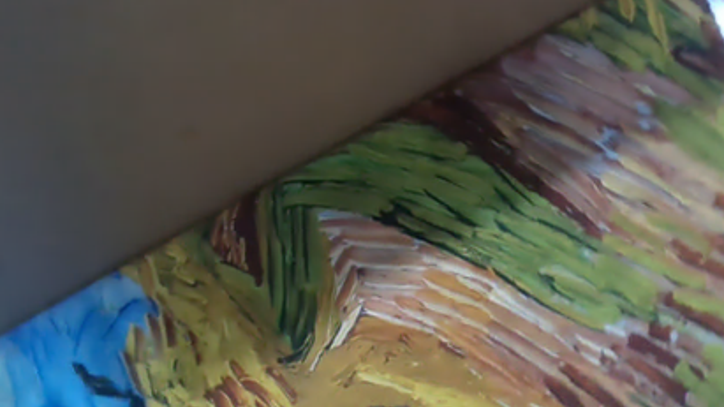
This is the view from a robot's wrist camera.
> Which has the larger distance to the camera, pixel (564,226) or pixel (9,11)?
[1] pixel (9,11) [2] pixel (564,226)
[2]
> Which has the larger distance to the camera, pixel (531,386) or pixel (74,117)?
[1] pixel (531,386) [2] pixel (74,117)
[1]
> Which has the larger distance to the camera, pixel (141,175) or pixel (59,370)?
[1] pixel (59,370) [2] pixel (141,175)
[1]
